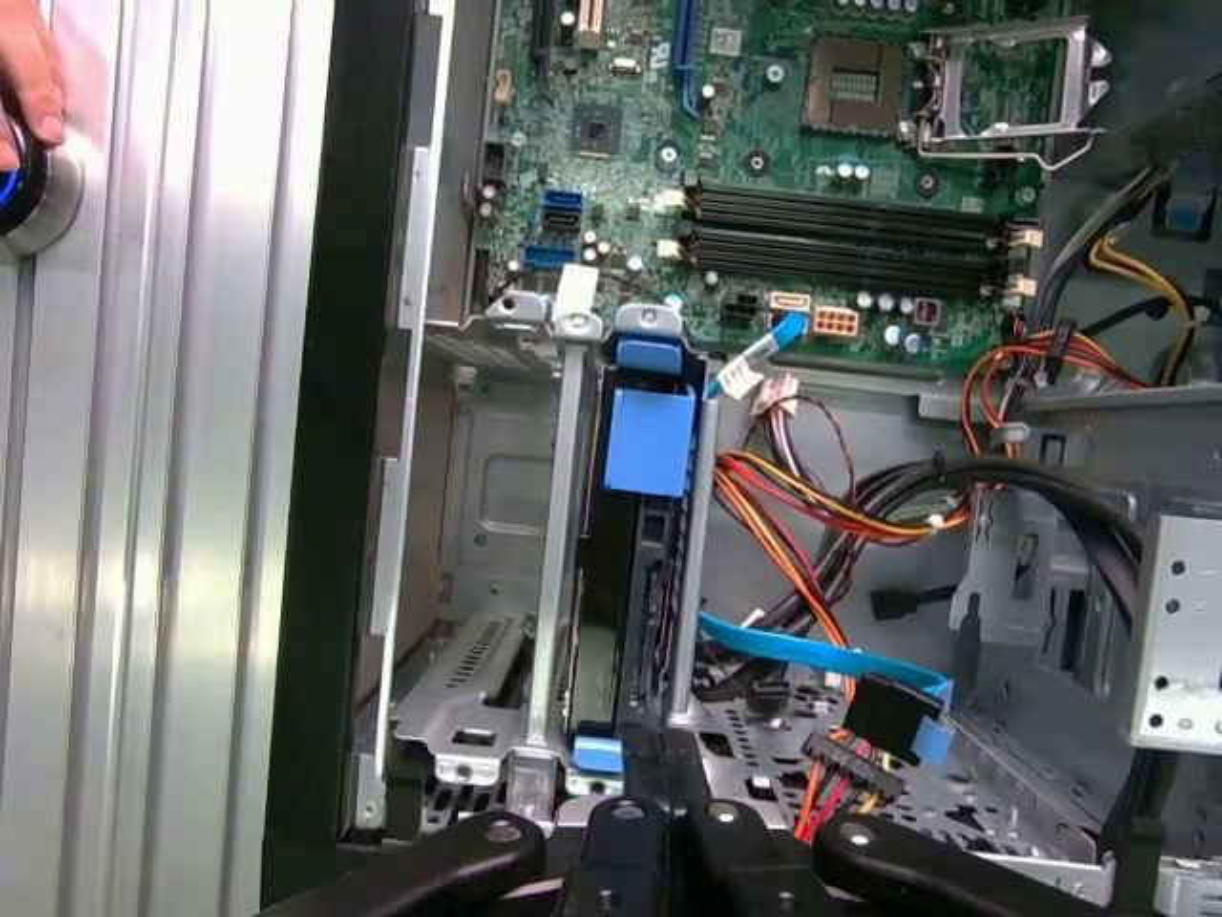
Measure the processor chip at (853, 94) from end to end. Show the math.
True size ≈ 4.0 cm
Edges: (849, 131), (859, 40)
Size in the image = √((859 - 849)² + (131 - 40)²) = 92 px
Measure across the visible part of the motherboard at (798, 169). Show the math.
True size ≈ 24.6 cm
Edges: (485, 144), (1041, 190)
Size in the image = √((1041 - 485)² + (190 - 144)²) = 558 px
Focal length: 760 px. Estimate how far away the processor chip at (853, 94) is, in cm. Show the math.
Depth = focal length × true size / size in the image = 760 × 4.0 / 92 = 33.0 cm
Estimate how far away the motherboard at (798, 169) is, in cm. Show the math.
Depth = focal length × true size / size in the image = 760 × 24.6 / 558 = 33.5 cm
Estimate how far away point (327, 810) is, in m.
0.19
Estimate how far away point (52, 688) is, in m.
0.36
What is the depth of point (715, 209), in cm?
32.9
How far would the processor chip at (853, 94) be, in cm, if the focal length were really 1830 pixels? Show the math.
Depth = focal length × true size / size in the image = 1830 × 4.0 / 92 = 79.6 cm
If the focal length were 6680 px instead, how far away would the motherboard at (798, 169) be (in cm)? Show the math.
Depth = focal length × true size / size in the image = 6680 × 24.6 / 558 = 294.5 cm
